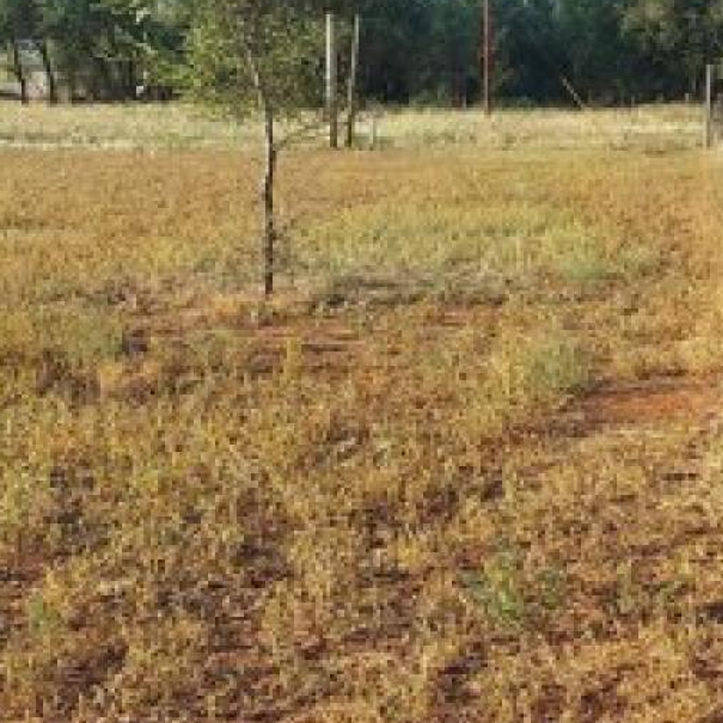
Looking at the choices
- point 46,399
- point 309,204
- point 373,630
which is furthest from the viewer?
point 309,204

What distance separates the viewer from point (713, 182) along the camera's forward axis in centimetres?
2518

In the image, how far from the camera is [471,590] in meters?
5.77

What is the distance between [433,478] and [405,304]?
5800mm

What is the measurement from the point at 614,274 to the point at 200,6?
4.43 meters

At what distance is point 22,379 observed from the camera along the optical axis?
971cm

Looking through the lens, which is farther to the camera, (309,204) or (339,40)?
(339,40)

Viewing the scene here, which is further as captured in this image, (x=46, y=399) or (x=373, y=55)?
(x=373, y=55)

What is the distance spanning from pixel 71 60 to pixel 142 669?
249ft

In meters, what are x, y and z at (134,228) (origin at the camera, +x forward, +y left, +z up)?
(18.78, 2.74, 1.60)

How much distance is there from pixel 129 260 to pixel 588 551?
33.1ft

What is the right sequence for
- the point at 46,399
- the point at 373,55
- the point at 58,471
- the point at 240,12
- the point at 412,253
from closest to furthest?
the point at 58,471
the point at 46,399
the point at 240,12
the point at 412,253
the point at 373,55

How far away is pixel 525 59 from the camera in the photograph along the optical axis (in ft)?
228

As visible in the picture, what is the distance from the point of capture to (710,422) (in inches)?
329

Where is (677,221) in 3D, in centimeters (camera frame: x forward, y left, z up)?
(1902, -395, 175)

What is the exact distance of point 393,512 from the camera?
6.92 m

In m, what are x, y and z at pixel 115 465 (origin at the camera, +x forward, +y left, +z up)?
(7.70, 1.22, -0.52)

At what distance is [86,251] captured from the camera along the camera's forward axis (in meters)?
16.3

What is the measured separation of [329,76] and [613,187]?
6.81 m

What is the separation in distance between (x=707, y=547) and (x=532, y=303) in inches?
267

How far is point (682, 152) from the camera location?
34.6 m

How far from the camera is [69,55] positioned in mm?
77852
